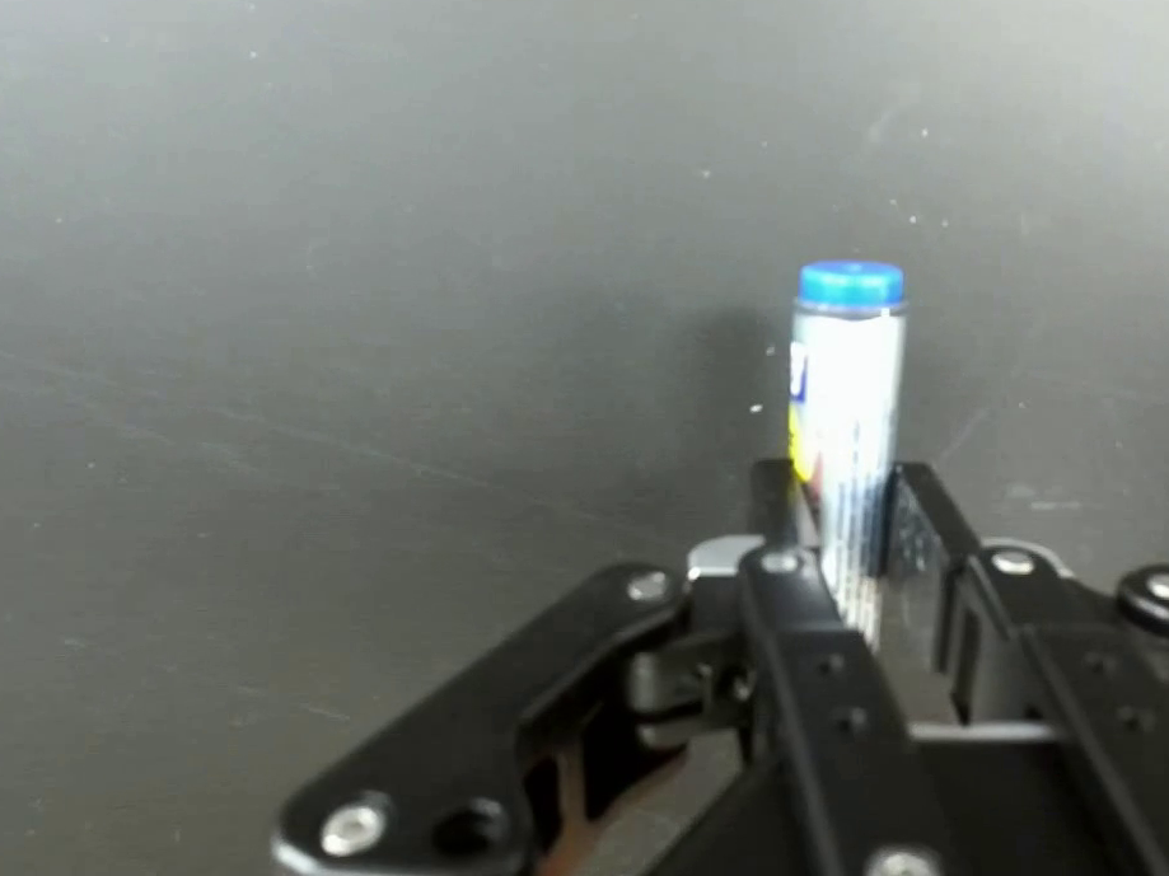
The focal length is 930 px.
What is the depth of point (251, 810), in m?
0.223
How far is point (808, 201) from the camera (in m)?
0.197
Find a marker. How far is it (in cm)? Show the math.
Location: (854, 301)
Opposite edges: (789, 445), (893, 454)
Size in pixels = sqrt((893 - 789)^2 + (454 - 445)^2) = 104 px
True size ≈ 1.8 cm
Depth = focal length * true size / size in pixels = 930 * 1.8 / 104 = 16.1 cm
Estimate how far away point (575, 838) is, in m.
0.106
